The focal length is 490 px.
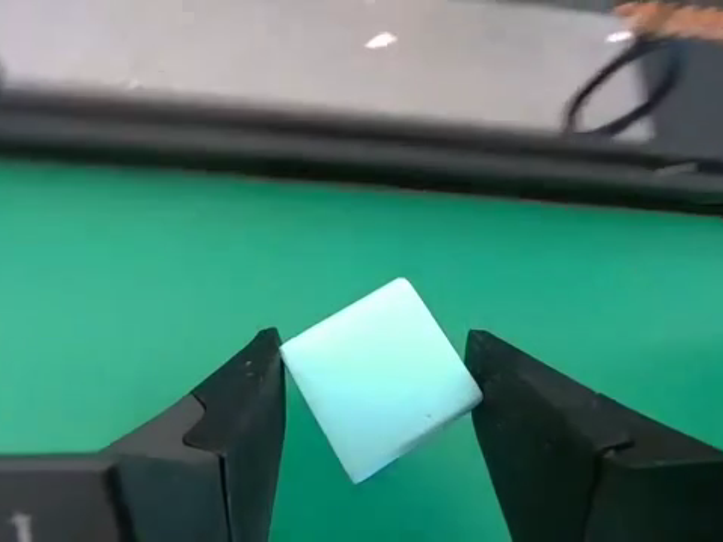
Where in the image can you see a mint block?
[380,378]

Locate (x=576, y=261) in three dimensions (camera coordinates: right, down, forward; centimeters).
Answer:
(7.9, -0.4, 18.6)

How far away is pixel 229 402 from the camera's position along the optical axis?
0.232 feet

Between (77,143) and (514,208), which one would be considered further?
(514,208)

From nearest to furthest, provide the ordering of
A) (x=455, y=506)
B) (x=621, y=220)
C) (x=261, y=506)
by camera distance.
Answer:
(x=261, y=506), (x=455, y=506), (x=621, y=220)

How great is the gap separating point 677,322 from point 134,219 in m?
0.197

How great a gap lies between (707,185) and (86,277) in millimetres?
221

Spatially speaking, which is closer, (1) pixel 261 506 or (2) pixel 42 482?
(2) pixel 42 482

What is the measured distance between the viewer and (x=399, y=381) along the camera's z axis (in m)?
0.092

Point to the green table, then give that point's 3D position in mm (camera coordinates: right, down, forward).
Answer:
(27, 303), at (-105, 10, 145)

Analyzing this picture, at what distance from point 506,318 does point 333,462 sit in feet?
0.252

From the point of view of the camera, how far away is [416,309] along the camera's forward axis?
0.318 ft

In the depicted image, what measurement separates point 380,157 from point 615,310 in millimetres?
102

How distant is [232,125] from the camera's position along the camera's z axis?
16.3 centimetres

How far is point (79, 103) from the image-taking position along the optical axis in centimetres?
15.5

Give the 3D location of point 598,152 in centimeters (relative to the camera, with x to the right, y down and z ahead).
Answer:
(8.6, -4.3, 18.2)

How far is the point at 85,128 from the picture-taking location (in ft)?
0.501

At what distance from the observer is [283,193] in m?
0.173

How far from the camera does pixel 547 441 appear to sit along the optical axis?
7.2 centimetres
